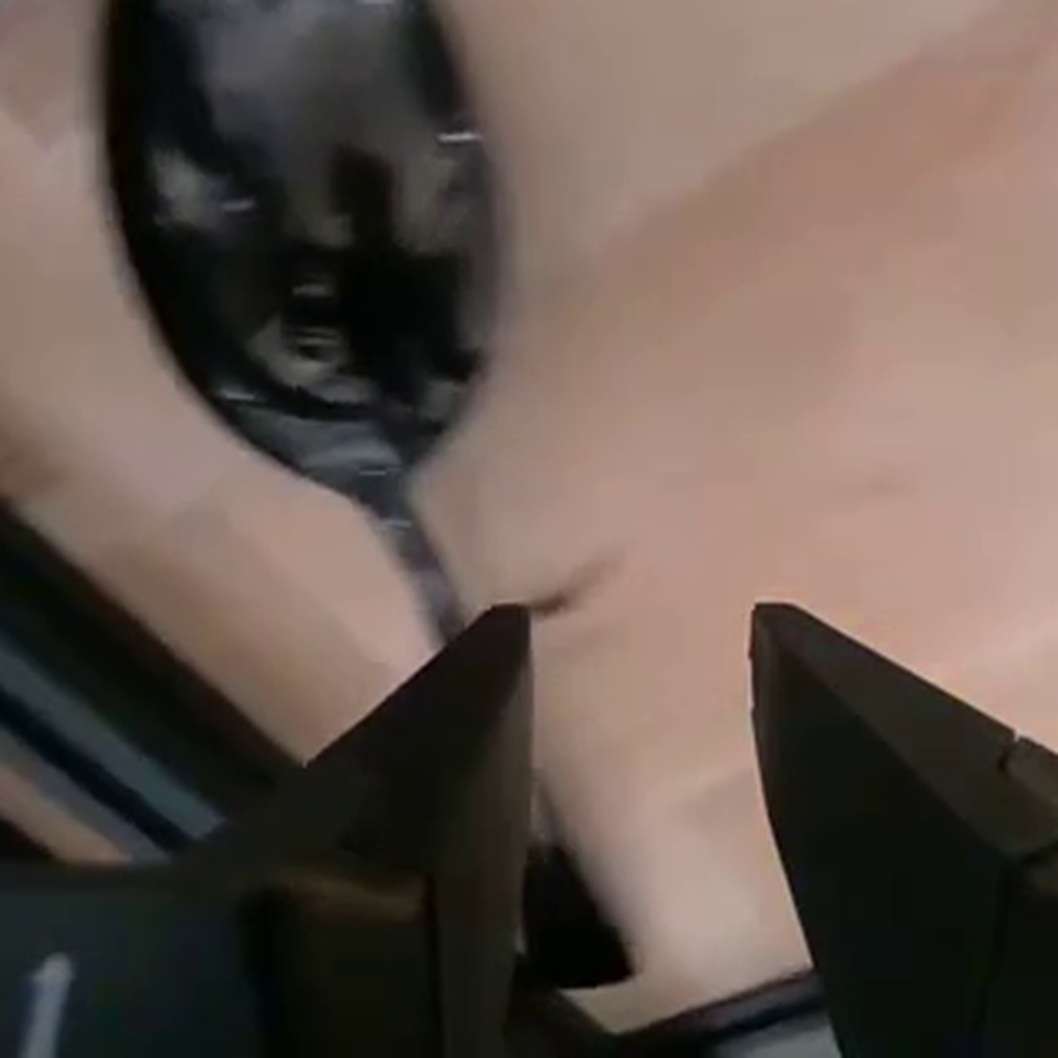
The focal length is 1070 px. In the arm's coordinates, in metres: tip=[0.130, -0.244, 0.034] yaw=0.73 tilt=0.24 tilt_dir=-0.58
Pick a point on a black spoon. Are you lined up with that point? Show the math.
Black spoon: at (285, 169)
Going straight down, the gripper lands at: (603, 421)
Error right in the image ≈ -0.038 m
Error up in the image ≈ 0.038 m
Image right, in the arm's axes = (cos(yaw), sin(yaw)) = (cos(0.73), sin(0.73)) = (0.745, 0.667)
Image up, in the arm's axes = (-sin(yaw), cos(yaw)) = (-0.667, 0.745)
Move = error right × image right + error up × image up = -0.038 × (0.745, 0.667) + 0.038 × (-0.667, 0.745) = (-0.054, 0.003) m
Target = tip + move = (0.130, -0.244) + (-0.054, 0.003) = (0.076, -0.241) m
Distance to move = √((-0.054)² + 0.003²) = 0.054 m
Lined up (within 0.02 m)? 0.054 ≥ 0.02, so no
